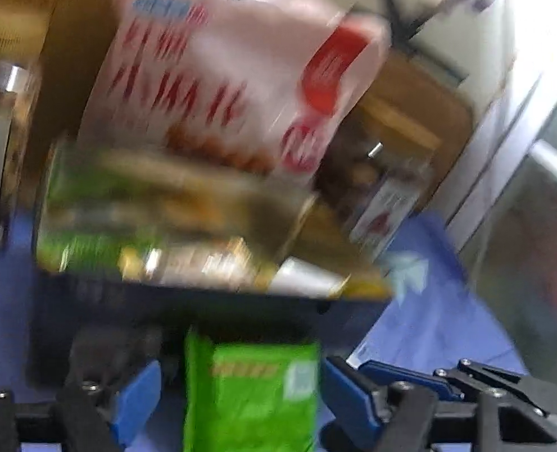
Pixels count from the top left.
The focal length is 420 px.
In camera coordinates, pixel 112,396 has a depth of 9 cm.
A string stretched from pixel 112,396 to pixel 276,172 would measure 25 cm.
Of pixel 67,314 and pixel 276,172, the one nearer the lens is pixel 67,314.
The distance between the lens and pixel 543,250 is 53 cm.
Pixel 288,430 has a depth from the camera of 19 cm.
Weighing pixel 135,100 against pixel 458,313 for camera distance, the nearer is pixel 135,100.
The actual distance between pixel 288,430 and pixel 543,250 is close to 52 cm.
